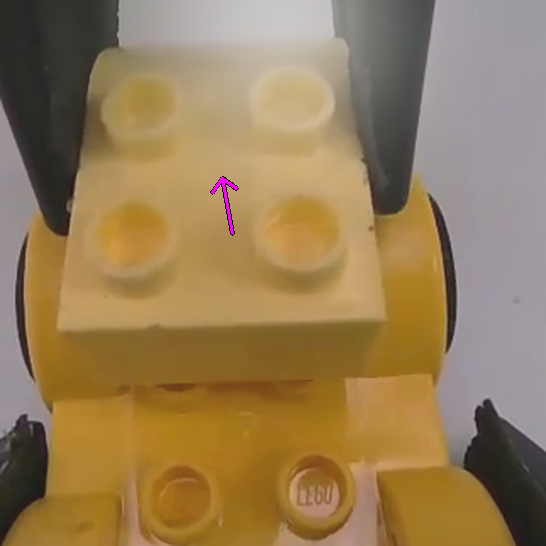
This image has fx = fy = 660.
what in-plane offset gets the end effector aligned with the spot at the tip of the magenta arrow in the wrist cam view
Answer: Adjust 0.3 cm to the left and 4.4 cm up.
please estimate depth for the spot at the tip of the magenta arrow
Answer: The depth is 7.5 cm.
